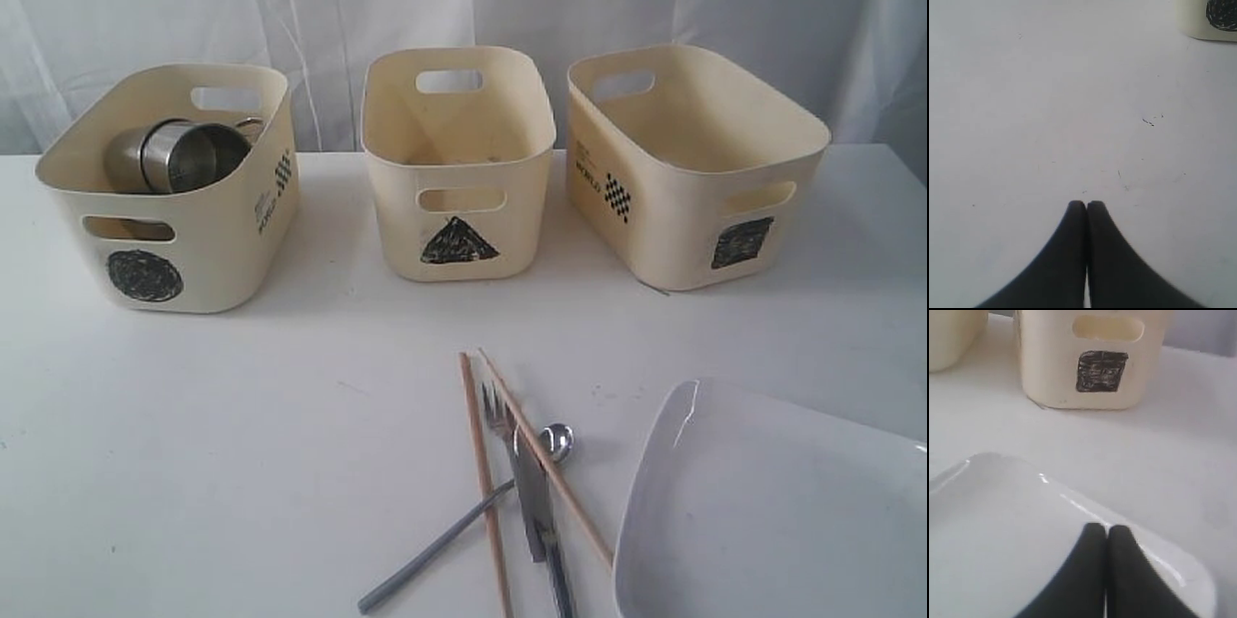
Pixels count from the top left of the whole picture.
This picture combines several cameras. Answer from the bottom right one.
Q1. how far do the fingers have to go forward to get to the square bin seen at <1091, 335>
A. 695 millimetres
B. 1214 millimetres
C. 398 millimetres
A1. C

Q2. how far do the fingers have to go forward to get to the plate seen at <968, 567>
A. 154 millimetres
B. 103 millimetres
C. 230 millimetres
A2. A

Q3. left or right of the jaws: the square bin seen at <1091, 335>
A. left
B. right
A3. A

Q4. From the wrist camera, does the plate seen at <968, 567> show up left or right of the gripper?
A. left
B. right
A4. A

